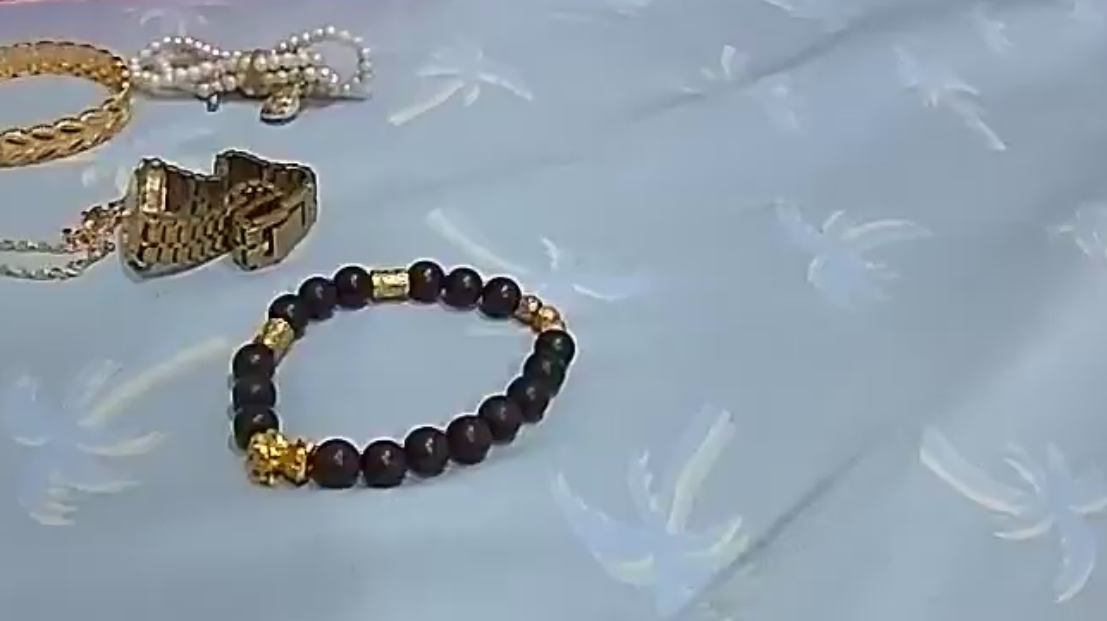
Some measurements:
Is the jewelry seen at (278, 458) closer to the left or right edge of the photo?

left

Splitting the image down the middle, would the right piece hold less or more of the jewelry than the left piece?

less

